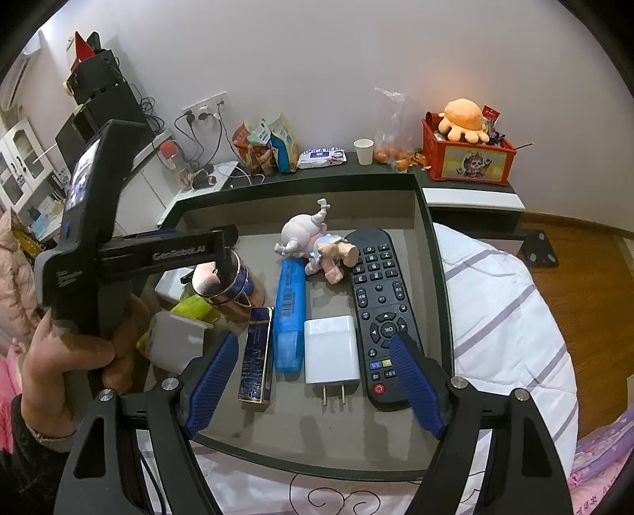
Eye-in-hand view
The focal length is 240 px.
the spot at pixel [314, 163]/the spot at pixel [254, 376] closer to camera = the spot at pixel [254, 376]
farther target (the spot at pixel [188, 380], the spot at pixel [314, 178]) = the spot at pixel [314, 178]
the spot at pixel [136, 266] camera depth = 10.7 cm
the spot at pixel [417, 316] depth beyond the spot at pixel [118, 168] = 8.2 cm
the spot at pixel [417, 316] to the spot at pixel [136, 266] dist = 19.6 cm
distance between the spot at pixel [188, 380] and the spot at pixel [314, 163] = 94.5 cm
